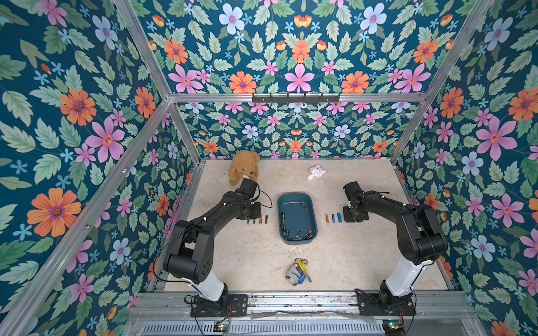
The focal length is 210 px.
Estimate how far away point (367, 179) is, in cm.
114.1
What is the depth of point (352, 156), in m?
1.263
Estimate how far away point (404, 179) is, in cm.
117.4
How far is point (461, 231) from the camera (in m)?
0.809
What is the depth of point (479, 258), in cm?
72.9
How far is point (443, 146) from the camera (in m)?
0.886
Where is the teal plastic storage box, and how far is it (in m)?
(297, 219), 0.975 m
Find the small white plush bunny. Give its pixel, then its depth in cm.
(316, 171), 113.1 cm
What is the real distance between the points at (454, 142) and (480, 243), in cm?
39.0
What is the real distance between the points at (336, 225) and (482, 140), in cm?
62.1
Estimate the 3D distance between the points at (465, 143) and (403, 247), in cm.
55.3
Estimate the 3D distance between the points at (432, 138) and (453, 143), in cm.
12.4
